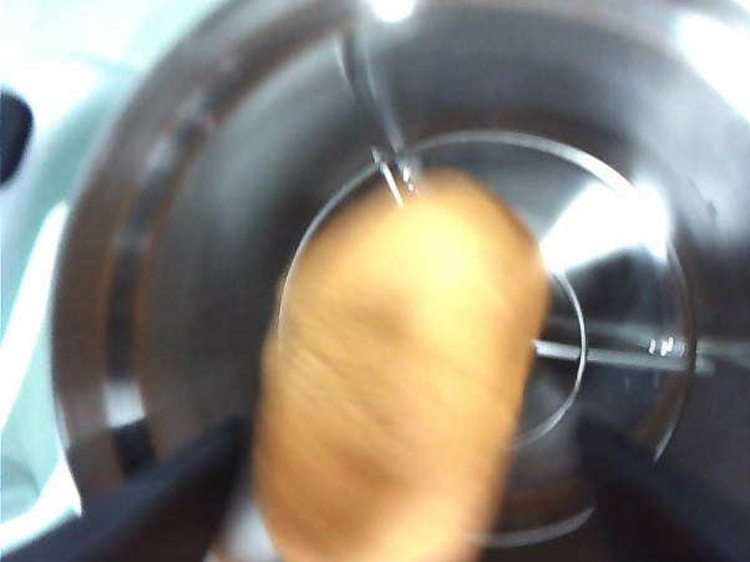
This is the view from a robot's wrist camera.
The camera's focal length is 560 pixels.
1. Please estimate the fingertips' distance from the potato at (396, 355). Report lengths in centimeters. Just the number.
3.1
